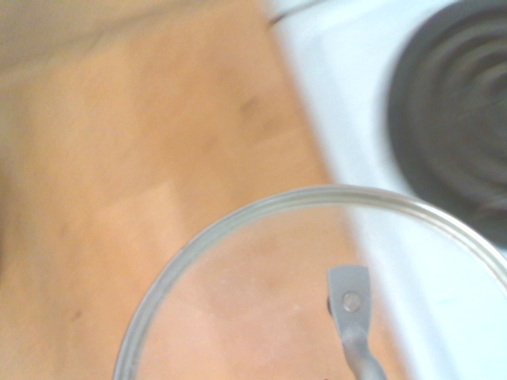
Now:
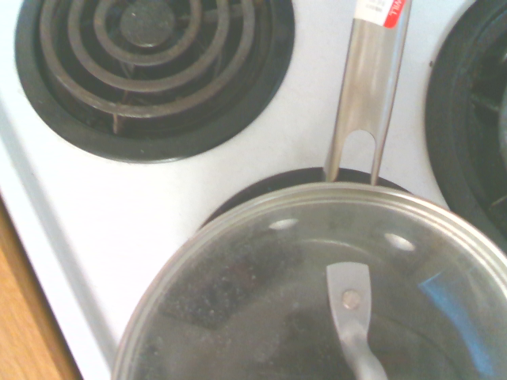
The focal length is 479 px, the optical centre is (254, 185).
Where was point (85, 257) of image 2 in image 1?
[435, 349]
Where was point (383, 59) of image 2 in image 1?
out of view
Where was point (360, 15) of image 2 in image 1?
out of view
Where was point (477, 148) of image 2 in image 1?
out of view
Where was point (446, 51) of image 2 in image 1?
out of view
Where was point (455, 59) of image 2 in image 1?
out of view
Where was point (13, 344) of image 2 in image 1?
out of view
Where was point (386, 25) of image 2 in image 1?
out of view
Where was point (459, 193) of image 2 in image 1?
out of view
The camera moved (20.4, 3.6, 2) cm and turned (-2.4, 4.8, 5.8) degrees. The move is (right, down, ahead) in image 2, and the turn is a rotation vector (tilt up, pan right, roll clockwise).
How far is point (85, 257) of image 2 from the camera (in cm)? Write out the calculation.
In image 1: (435, 349)
Lens distortion: small
Corrected for the turn = (435, 349) rotated by (2.4, -4.8, -5.8) degrees = (402, 306)
Parallax in x = 402 - 85 = 317 px
Pixels from centre = 402 - 254 = 148 px
Depth = (focal length * move right - pixels from centre * move ahead) / parallax = (479 * 20.4 - 148 * 2) / 317 = (9771.6 - 296) / 317 = 9475.6 / 317 = 29.9 cm
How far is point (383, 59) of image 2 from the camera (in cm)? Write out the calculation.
In image 1: out of view, so can't triangulate
Depth by eye ≈ 22.6 cm
